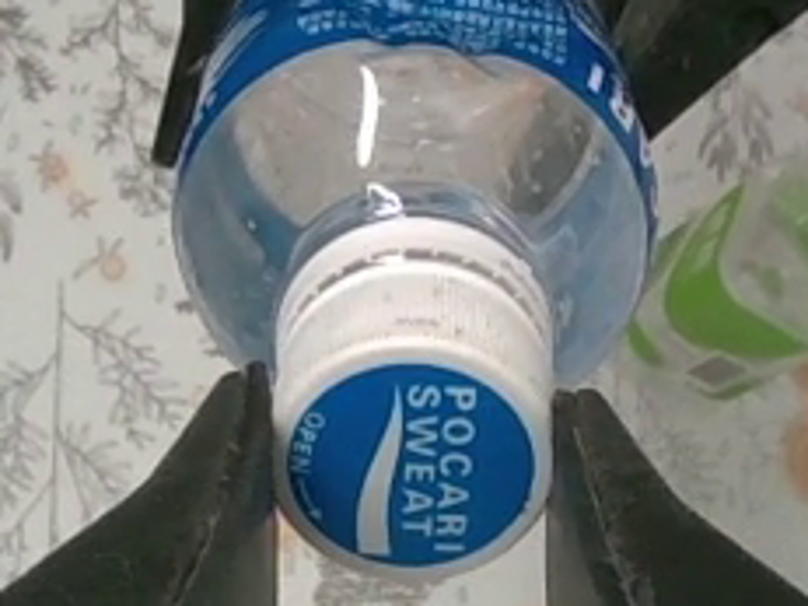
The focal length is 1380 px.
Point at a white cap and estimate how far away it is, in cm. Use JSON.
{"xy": [414, 324], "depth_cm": 13.4}
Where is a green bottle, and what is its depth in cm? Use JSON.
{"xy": [771, 281], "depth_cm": 44.8}
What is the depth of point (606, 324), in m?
0.18
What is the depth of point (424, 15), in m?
0.17
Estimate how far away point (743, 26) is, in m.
0.23
